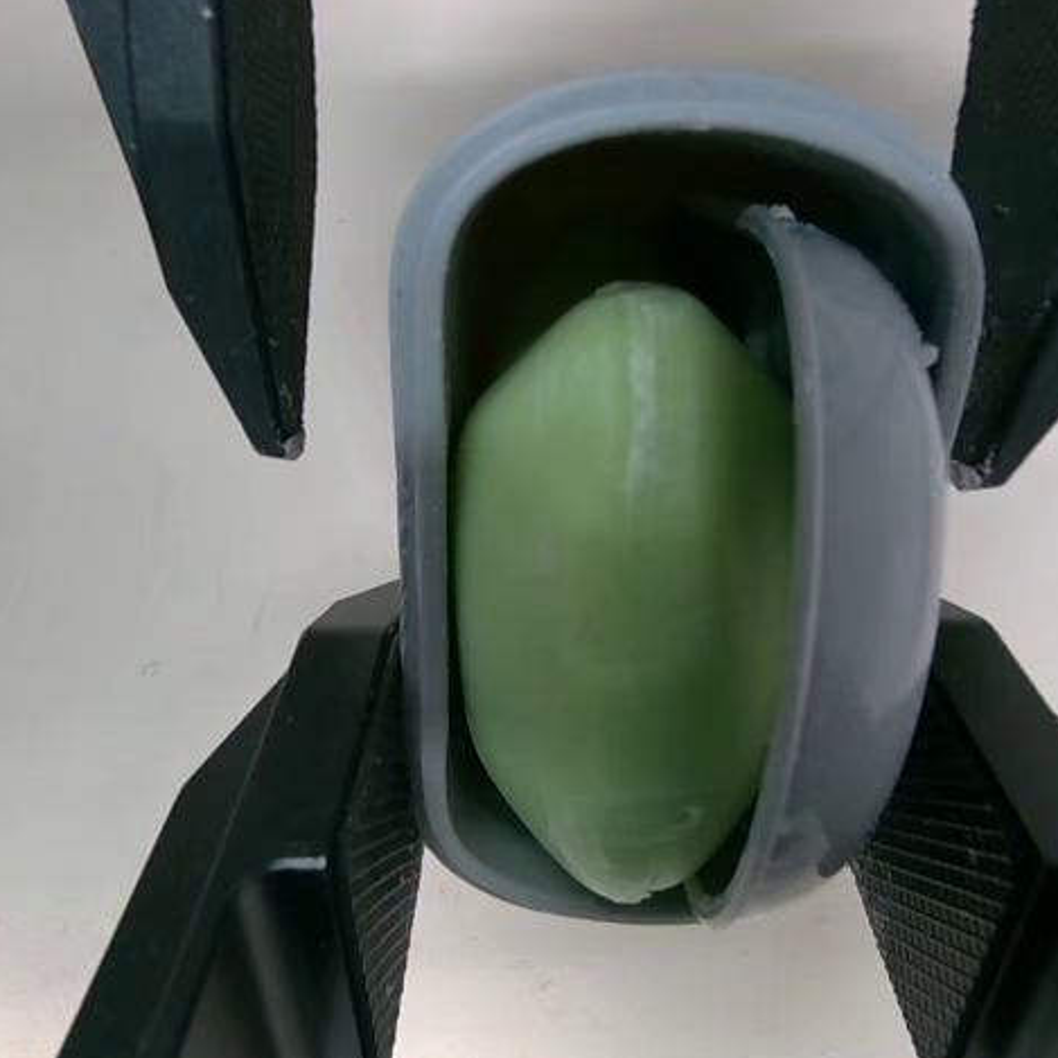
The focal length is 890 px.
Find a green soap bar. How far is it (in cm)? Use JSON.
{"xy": [626, 463], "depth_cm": 5.4}
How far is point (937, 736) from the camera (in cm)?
6.5
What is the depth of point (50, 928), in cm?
13.2
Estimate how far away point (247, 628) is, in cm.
13.7
